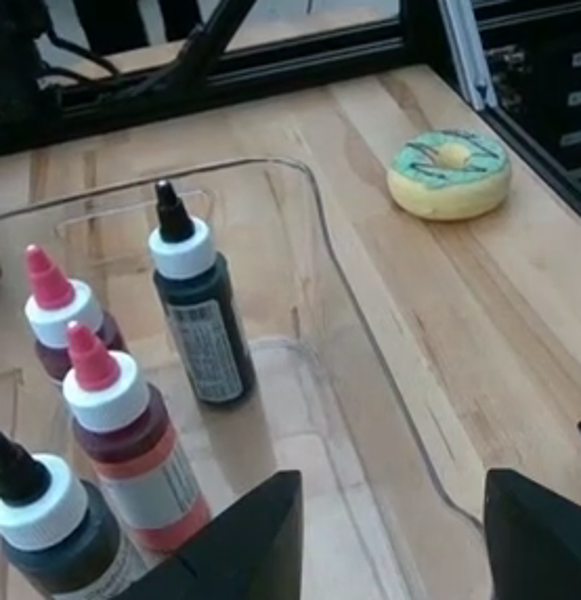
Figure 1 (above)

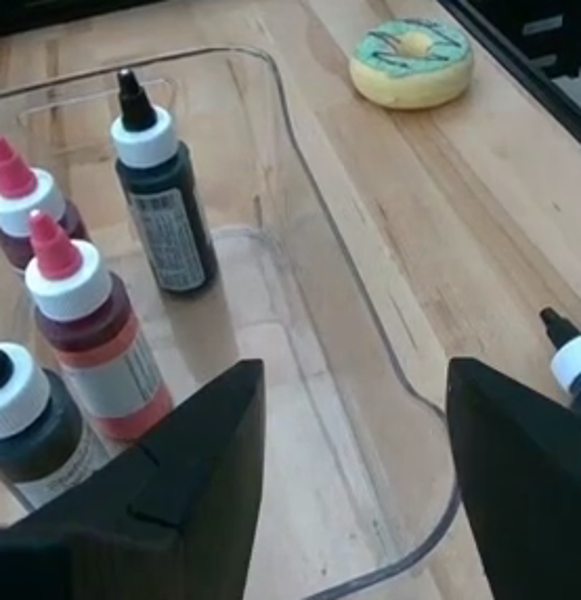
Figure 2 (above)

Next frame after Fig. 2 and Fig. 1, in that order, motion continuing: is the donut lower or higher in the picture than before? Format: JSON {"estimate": "lower"}
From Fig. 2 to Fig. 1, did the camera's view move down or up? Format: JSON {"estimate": "up"}
